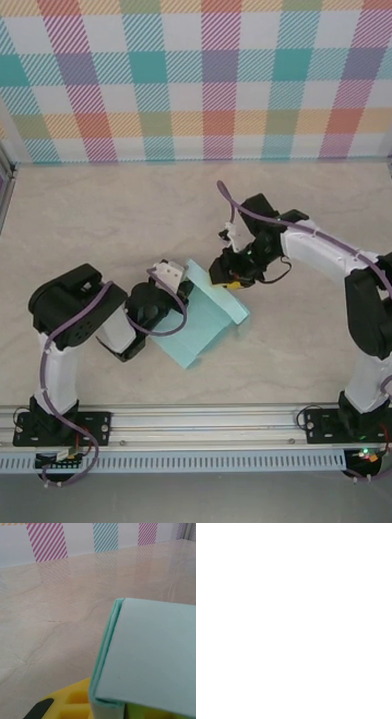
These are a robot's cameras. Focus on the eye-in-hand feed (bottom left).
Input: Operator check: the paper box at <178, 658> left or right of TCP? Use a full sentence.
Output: In this image, the paper box at <178, 658> sits on the gripper's right.
